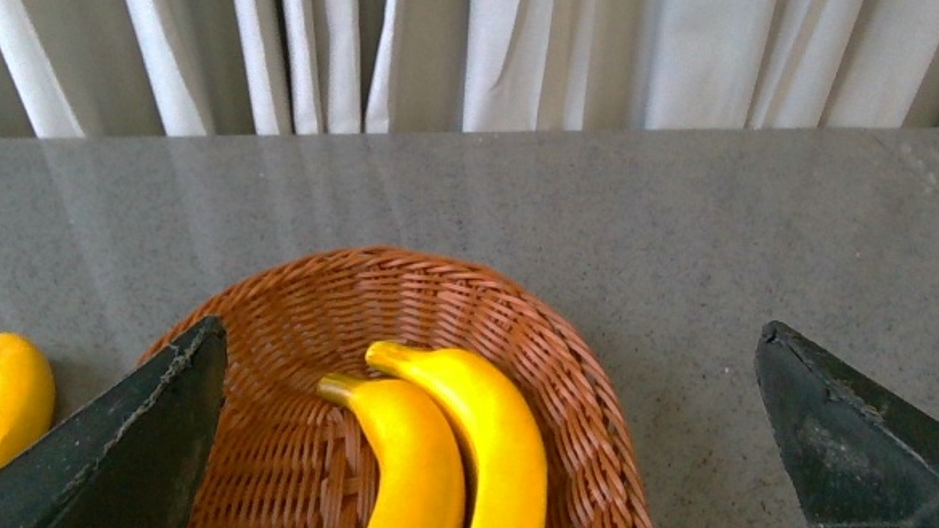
### Find the left/right offset of the wicker basket seen at (290, 483) relative to the tips of the gripper.
Left 8.4 cm.

### Along the approach direction, how far must the gripper still advance to reach the banana seen at (8, 412)?
15.3 cm.

### The banana seen at (8, 412): lateral and vertical shift needed to align the TCP?
Left 23.4 cm, down 19.5 cm.

### Along the direction of approach, how far does the wicker basket seen at (290, 483) lie ahead of the tips?
12.9 cm.

